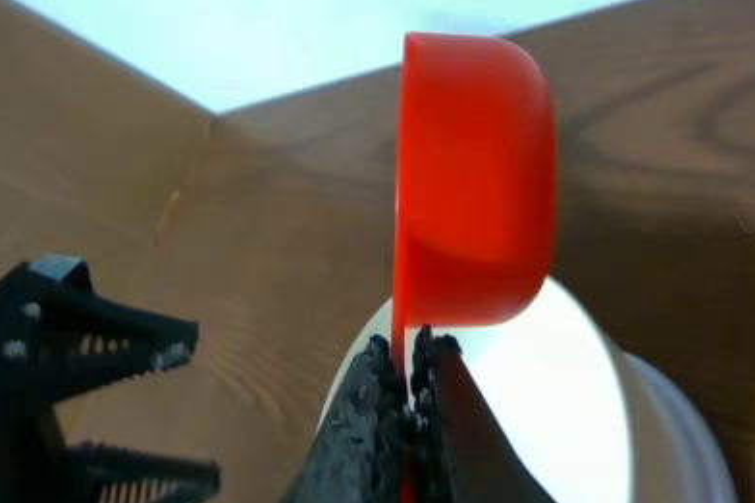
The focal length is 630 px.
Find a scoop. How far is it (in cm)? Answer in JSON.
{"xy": [478, 149], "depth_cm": 9.8}
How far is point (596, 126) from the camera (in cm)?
40.5
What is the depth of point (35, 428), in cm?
26.8
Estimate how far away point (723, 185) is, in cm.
32.2
